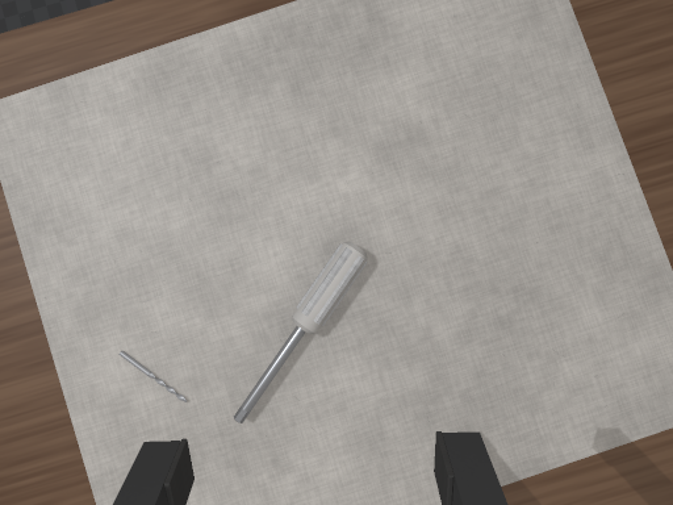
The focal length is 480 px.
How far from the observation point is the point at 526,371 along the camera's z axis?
14.16 inches

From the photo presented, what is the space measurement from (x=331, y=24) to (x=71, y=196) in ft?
0.791

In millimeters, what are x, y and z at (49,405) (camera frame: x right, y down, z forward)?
(-215, 115, 363)

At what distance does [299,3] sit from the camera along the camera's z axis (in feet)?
1.243

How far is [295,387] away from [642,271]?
0.899 ft

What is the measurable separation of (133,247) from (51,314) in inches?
3.12

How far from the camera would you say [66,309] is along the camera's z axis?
1.202 ft

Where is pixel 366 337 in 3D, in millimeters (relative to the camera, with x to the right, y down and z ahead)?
(22, 64, 362)

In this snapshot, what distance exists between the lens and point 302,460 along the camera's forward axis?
0.358m

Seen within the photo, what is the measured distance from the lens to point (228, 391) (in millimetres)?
361

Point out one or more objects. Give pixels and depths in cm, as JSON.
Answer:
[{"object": "screwdriver", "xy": [313, 312], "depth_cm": 34.2}]

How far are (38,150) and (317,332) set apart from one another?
257 mm

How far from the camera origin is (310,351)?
0.362 metres

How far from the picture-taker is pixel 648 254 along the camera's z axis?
0.364 meters

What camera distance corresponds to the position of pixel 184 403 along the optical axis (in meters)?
0.361
